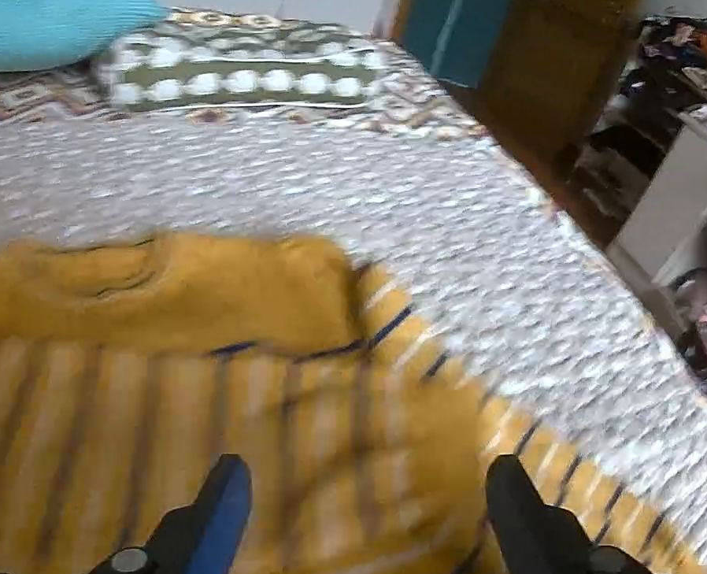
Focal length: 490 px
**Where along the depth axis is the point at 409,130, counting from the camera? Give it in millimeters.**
approx. 746 mm

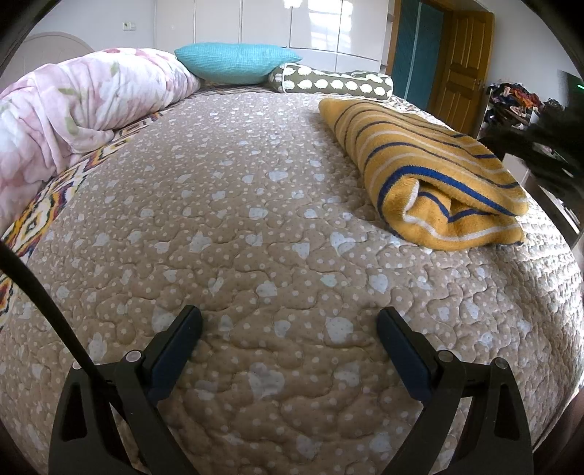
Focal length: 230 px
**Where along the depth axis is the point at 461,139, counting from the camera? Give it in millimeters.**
approx. 187 mm

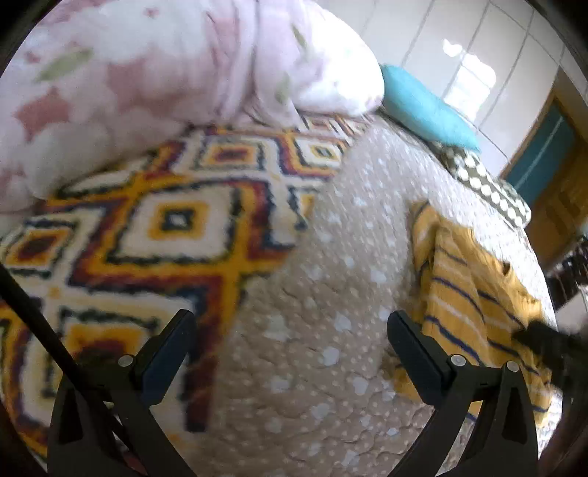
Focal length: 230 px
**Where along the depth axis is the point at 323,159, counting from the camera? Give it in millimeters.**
approx. 306 mm

